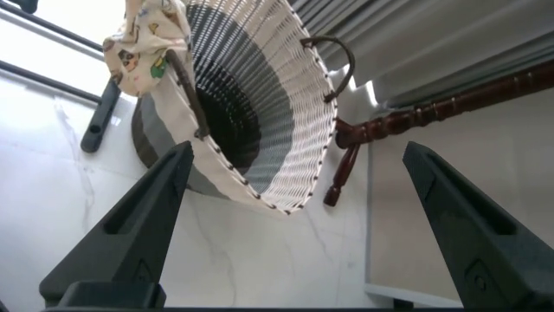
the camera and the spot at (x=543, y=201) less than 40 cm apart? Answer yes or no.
no

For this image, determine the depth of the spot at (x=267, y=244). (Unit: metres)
1.021 m, roughly.

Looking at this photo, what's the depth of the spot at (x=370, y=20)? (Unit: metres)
The depth is 1.046 m.

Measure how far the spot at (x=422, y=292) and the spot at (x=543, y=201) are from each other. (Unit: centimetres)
roughly 53.5 cm

